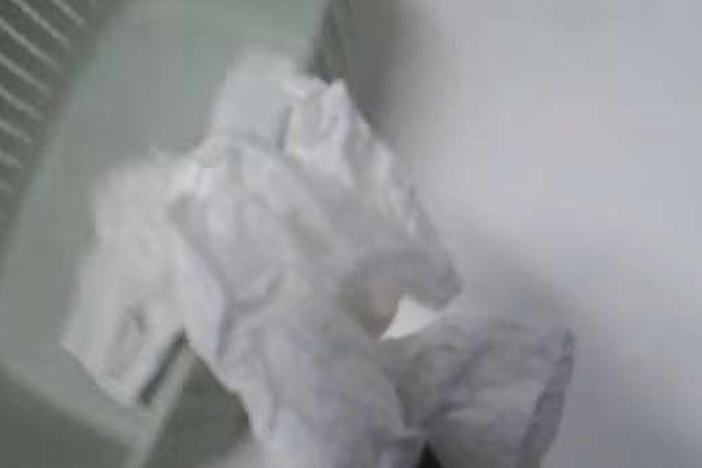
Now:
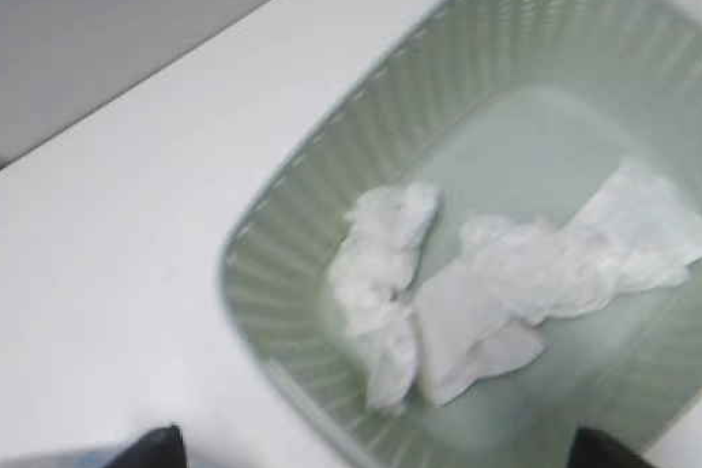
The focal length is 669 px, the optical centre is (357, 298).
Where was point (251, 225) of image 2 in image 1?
out of view
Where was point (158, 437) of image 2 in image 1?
on the gripper
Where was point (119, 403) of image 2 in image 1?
out of view
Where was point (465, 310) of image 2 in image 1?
[119, 286]
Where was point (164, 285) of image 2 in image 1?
out of view
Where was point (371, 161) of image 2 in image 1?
out of view
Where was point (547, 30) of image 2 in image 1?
out of view
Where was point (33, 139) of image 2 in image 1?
out of view
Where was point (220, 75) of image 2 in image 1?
out of view
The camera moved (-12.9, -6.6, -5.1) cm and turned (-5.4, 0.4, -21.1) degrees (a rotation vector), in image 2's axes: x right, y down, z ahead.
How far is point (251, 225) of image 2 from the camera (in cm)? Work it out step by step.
Match in image 1: out of view, so can't triangulate
Depth ≈ 24.7 cm
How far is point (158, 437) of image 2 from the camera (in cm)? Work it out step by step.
Match in image 1: it moves with the camera, so can't triangulate
Depth ≈ 11.3 cm
